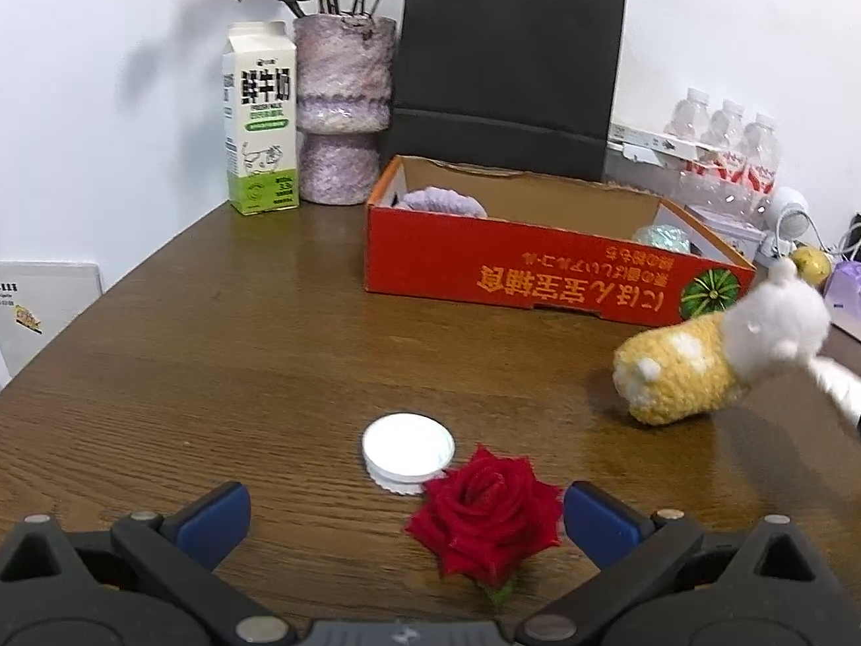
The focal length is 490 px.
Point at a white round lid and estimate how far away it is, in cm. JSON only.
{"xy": [408, 443], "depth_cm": 22.0}
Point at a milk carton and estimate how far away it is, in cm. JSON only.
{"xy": [259, 121], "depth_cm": 48.1}
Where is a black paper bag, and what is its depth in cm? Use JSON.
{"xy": [509, 57], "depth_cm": 46.0}
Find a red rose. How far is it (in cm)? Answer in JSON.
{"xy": [489, 518], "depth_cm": 17.0}
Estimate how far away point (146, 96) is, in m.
0.61
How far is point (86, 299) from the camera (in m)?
0.81
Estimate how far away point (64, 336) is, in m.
0.30
